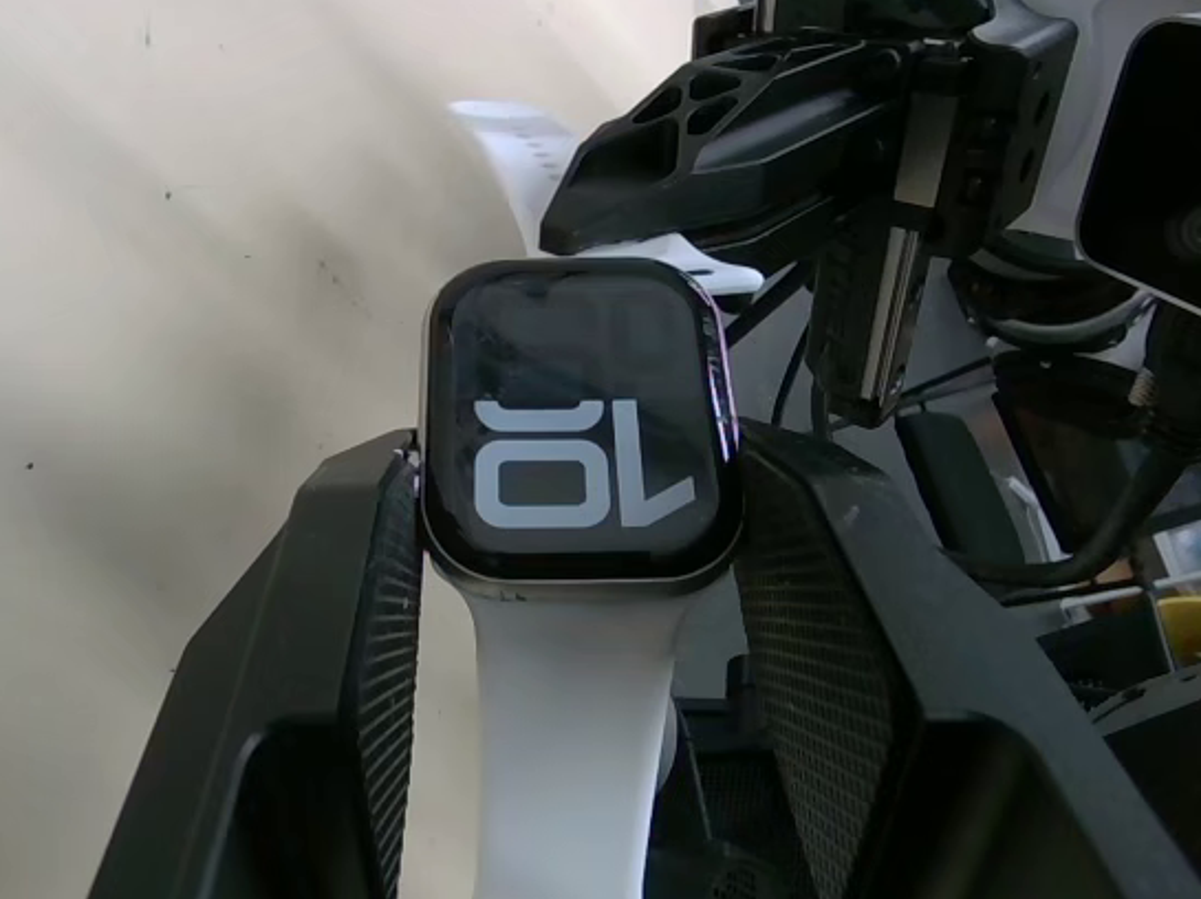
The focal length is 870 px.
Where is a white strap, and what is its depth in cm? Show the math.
Pixel: (576, 675)
Edge pixels: (481, 751), (659, 751)
Span in pixels = 659 − 481 = 178 px
Actual span ≈ 2.0 cm
Distance = focal length × actual span ÷ span in pixels = 870 × 2.0 ÷ 178 = 9.8 cm
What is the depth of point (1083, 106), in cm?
13.7
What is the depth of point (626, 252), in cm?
11.6
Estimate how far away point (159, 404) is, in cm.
16.1
